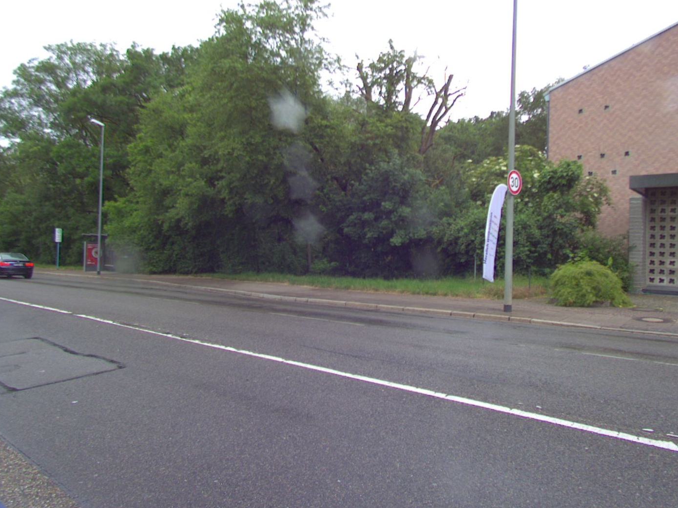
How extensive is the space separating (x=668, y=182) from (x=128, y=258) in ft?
104

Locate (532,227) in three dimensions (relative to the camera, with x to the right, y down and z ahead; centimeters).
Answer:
(710, -93, 1766)

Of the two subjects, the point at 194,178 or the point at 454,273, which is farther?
the point at 194,178

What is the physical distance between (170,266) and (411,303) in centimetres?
2213

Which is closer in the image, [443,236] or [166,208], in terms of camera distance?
[443,236]

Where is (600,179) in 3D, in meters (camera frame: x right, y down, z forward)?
(11.70, -3.24, 21.33)

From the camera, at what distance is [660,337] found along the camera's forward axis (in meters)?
8.83

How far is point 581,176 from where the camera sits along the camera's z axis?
1679 cm

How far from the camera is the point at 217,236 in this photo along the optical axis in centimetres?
2897

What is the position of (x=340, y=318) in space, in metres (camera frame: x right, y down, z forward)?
(0.05, 1.44, 11.19)

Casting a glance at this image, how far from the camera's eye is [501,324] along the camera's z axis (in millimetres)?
10849

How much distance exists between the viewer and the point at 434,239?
783 inches

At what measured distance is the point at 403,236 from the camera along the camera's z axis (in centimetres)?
1929

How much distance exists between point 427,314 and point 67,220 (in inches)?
1897

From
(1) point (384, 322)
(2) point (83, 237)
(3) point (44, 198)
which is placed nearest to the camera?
(1) point (384, 322)

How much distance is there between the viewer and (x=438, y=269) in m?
20.9

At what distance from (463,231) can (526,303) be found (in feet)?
15.3

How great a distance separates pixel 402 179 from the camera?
19.2 metres

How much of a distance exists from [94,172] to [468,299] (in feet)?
118

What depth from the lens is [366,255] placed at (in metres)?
21.0

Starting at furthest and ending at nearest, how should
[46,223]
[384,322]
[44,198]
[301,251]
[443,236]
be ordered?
[44,198]
[46,223]
[301,251]
[443,236]
[384,322]

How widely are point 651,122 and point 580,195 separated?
14.8 ft

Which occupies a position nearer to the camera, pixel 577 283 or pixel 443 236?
pixel 577 283
